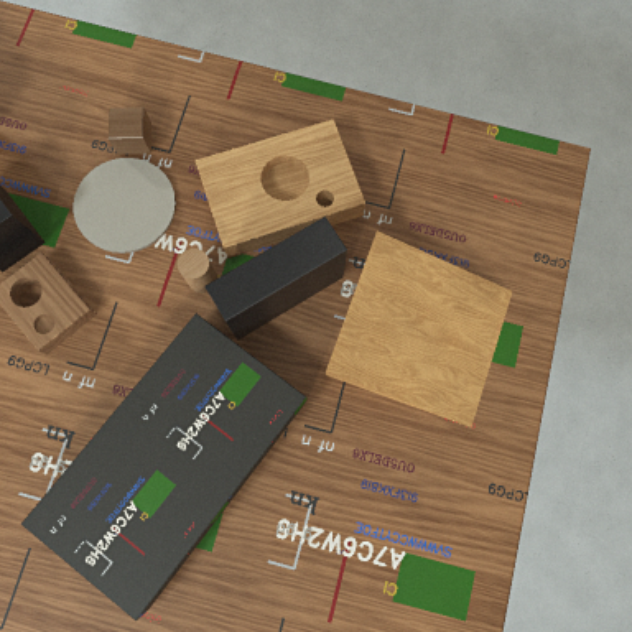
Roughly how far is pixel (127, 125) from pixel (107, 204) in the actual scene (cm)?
6.9

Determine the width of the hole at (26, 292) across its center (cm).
2.5

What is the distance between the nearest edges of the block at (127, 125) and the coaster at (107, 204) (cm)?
0.5

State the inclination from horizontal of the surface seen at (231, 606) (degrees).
0

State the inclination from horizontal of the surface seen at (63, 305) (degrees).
0

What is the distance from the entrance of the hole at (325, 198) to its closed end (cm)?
1.6

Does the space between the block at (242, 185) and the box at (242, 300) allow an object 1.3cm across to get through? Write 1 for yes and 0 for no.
1

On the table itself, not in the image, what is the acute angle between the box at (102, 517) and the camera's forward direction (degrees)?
37

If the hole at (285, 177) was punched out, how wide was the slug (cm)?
4.1

